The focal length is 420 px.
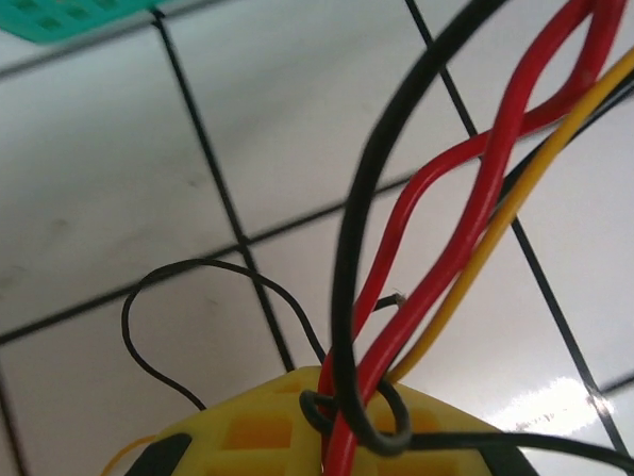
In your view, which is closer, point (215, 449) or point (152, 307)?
point (215, 449)

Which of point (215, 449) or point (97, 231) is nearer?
point (215, 449)

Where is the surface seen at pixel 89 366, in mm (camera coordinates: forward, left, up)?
(152, 82, -47)

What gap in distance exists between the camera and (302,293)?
156mm

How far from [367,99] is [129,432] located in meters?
0.15

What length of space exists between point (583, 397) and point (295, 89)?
0.522 feet

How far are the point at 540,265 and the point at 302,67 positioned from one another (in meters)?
0.12

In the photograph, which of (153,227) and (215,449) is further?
(153,227)

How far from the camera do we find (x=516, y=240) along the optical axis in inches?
6.27

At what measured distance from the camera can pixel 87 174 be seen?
0.16 m

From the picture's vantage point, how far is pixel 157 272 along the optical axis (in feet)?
0.51

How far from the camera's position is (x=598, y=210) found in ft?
0.53

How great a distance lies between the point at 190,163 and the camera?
6.42 inches

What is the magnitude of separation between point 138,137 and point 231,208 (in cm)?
4.6

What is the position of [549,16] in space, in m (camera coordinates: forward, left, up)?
(0.172, -0.097, 0.092)

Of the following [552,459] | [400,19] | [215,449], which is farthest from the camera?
[400,19]

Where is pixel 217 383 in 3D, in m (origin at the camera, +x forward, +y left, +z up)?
(0.152, 0.036, -0.053)

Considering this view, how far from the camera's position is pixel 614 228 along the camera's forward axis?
16.0cm

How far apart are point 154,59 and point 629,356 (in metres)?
0.22

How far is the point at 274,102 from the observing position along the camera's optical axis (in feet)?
0.55

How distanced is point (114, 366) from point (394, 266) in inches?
4.27

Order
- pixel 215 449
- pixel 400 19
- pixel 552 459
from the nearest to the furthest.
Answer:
pixel 215 449 → pixel 552 459 → pixel 400 19

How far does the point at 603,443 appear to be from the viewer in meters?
0.15
